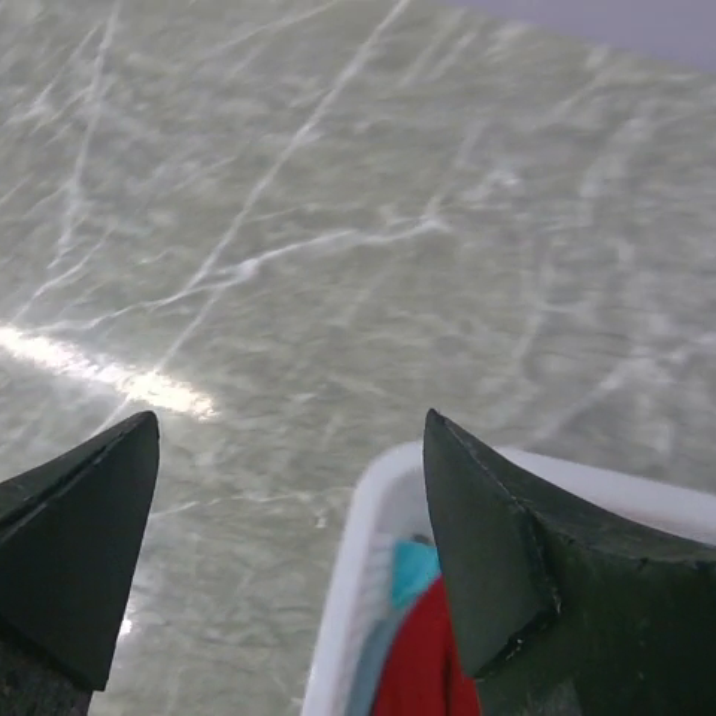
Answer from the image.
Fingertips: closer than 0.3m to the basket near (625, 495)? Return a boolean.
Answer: True
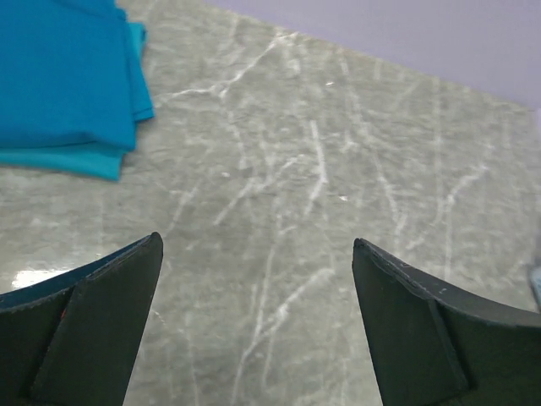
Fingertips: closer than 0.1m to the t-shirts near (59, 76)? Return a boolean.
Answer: False
